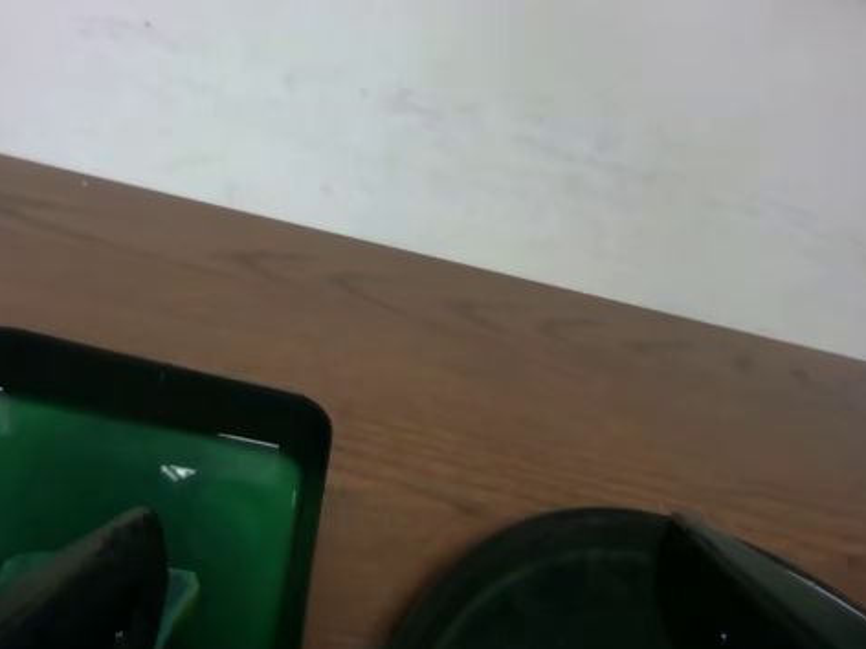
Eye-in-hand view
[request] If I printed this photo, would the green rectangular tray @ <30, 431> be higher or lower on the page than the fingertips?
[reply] The green rectangular tray @ <30, 431> is higher in the photo.
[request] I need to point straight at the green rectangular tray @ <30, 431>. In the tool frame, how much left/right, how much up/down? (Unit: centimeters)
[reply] The gripper should go 18.6 centimeters to the left and 9.9 centimeters down.
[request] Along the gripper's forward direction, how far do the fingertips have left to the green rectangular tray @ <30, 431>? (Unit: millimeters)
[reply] That'd be 165 millimeters.
